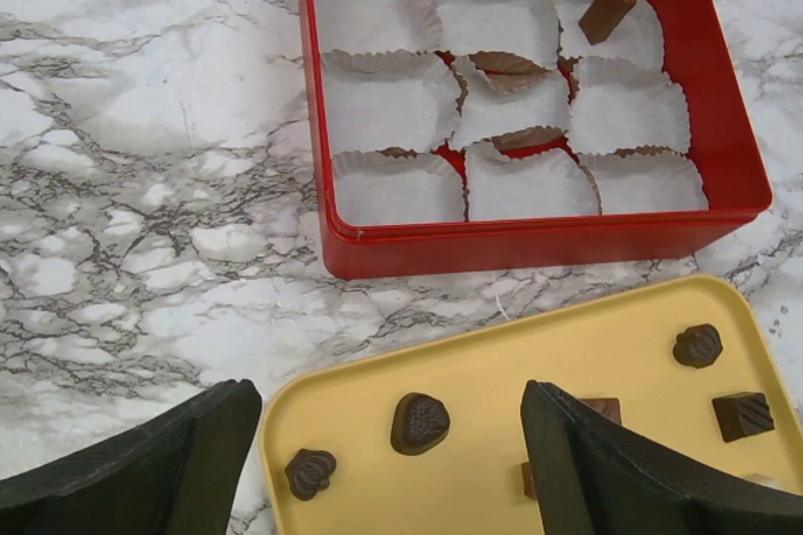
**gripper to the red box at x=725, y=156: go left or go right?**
Right

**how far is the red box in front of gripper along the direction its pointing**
208 mm

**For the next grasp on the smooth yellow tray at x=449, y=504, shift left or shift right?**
Right

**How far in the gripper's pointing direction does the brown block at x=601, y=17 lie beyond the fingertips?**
314 mm

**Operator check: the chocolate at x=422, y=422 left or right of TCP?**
Right

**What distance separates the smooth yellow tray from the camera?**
283 mm

